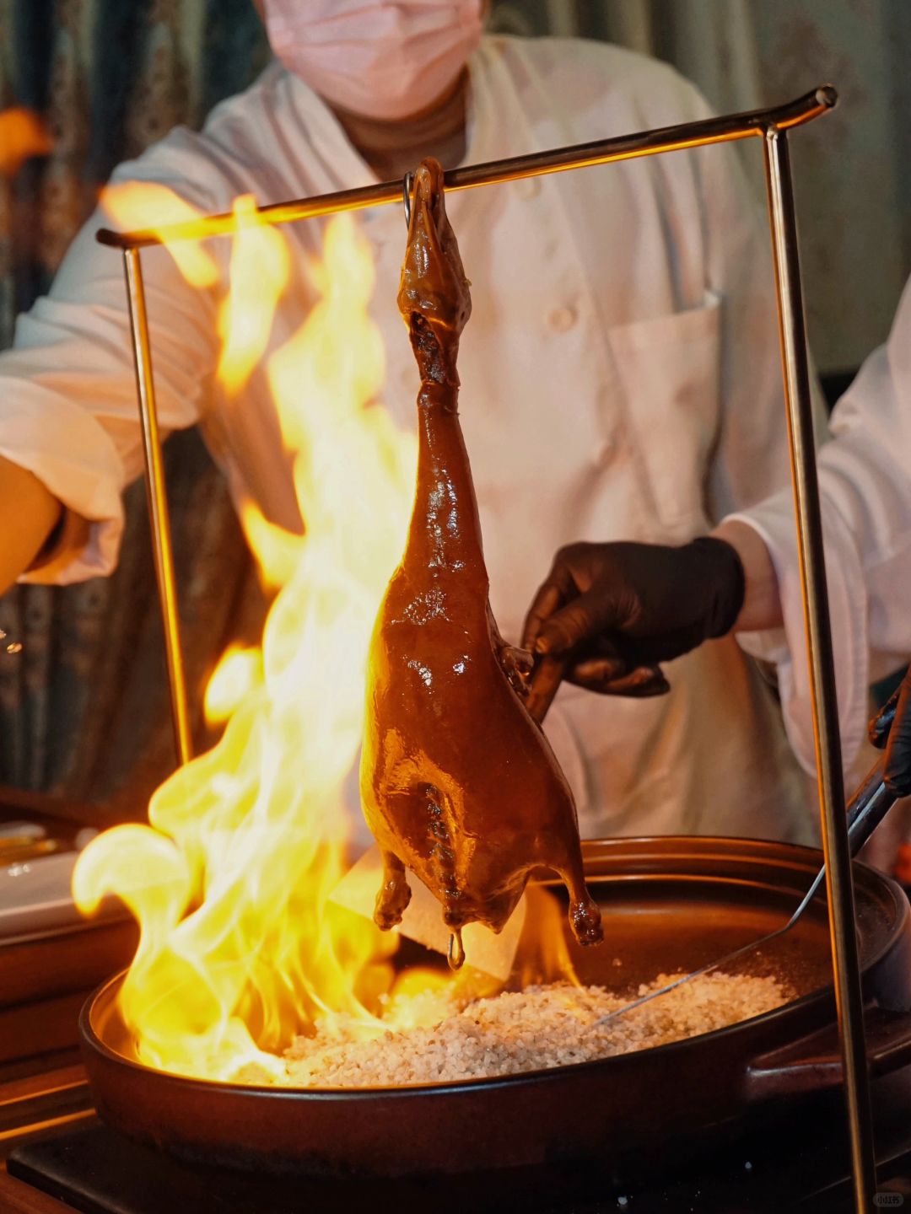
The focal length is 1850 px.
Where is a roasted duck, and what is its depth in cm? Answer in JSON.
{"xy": [452, 664], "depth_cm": 107.2}
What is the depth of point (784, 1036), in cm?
100.2
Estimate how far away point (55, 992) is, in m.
1.309
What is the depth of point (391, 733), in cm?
109.4
